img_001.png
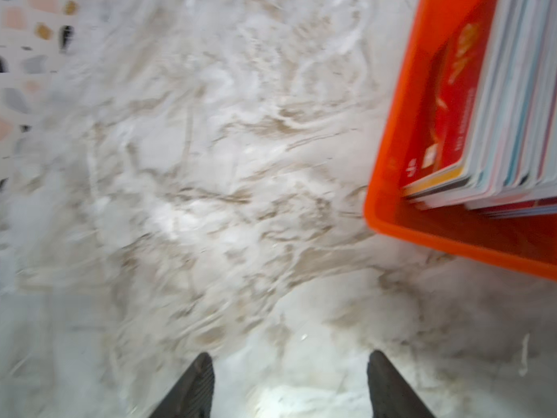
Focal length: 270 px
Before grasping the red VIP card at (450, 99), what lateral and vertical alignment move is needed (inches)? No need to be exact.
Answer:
3 inches to the right, 3 inches up
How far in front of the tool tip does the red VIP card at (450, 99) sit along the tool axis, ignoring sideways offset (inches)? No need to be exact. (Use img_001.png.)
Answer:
3 inches
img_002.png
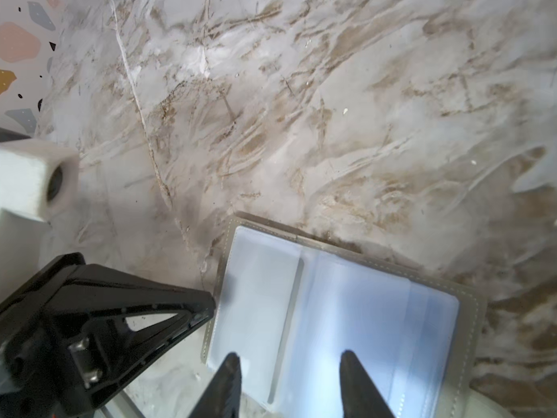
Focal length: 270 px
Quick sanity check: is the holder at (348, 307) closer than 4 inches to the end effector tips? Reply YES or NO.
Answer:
YES
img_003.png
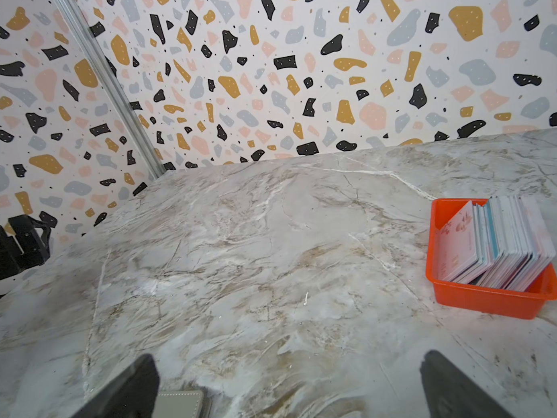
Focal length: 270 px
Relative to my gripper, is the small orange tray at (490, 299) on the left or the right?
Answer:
right
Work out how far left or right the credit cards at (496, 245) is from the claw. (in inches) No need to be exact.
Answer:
7 inches to the right
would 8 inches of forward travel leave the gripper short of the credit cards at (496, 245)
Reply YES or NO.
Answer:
NO
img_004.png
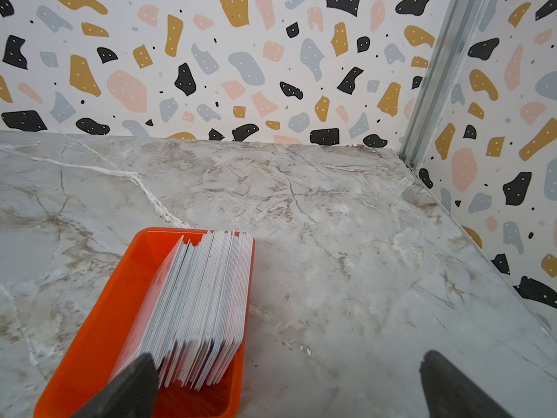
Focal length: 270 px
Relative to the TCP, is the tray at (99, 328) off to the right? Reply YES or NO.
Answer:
NO
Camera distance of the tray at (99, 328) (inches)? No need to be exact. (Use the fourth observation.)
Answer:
6 inches
